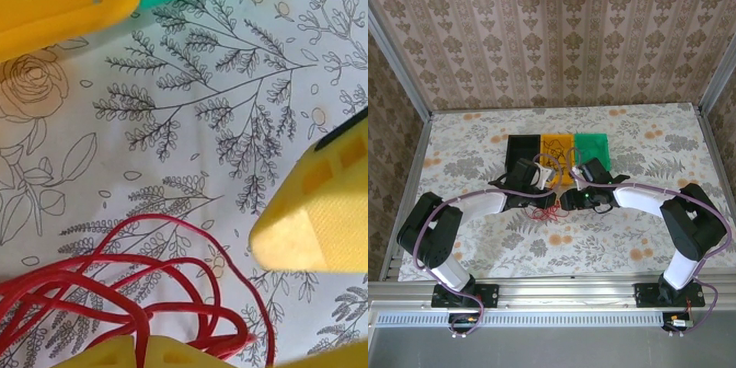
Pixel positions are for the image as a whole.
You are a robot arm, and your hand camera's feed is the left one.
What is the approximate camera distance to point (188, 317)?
0.159 m

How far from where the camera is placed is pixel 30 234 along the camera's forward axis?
0.132 metres

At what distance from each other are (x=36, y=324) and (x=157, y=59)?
0.109 m

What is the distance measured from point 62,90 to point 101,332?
8.4cm

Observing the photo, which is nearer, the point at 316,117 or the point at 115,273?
the point at 115,273

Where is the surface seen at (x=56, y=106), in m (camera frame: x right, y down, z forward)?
(-0.044, -0.027, 0.145)

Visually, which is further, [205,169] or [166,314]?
[205,169]

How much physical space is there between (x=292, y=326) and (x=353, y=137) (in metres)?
0.092

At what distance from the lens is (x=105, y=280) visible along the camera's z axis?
14.3 cm

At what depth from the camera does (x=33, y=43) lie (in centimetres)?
11.2

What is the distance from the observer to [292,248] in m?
0.135

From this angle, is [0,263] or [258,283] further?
[258,283]

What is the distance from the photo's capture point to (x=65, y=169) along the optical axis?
142 mm

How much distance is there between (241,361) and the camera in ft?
0.552

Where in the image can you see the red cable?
[74, 290]

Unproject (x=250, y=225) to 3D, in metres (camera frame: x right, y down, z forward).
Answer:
(0.027, 0.017, 0.182)

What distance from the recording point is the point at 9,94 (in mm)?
136

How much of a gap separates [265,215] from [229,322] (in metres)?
0.052
